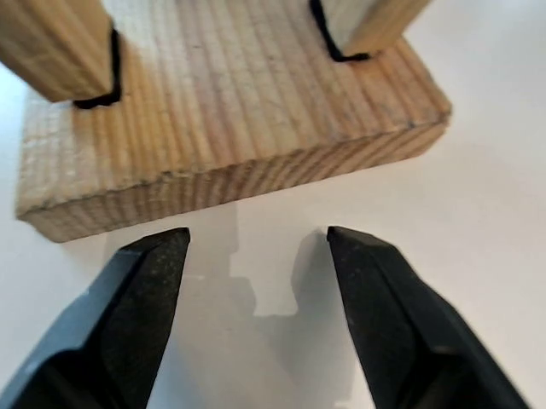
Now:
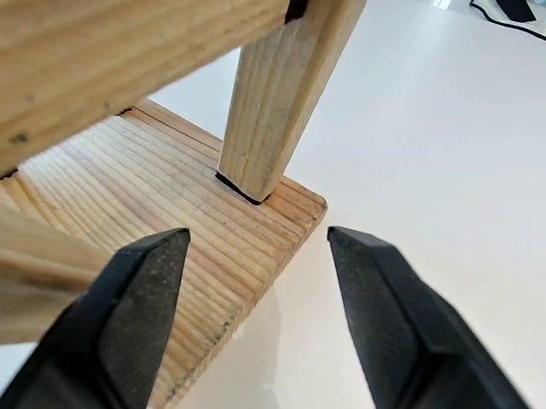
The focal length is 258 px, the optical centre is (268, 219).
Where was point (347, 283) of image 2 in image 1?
on the gripper
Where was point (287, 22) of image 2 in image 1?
out of view
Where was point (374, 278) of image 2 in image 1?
on the gripper
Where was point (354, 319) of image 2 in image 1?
on the gripper
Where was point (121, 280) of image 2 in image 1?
on the gripper
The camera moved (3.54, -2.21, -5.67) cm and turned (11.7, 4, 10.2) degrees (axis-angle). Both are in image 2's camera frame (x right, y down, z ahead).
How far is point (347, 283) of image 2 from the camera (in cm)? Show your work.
Match in image 1: it moves with the camera, so can't triangulate
Depth by eye ≈ 8.4 cm
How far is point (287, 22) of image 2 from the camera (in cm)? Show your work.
Match in image 1: out of view, so can't triangulate
Depth by eye ≈ 9.3 cm
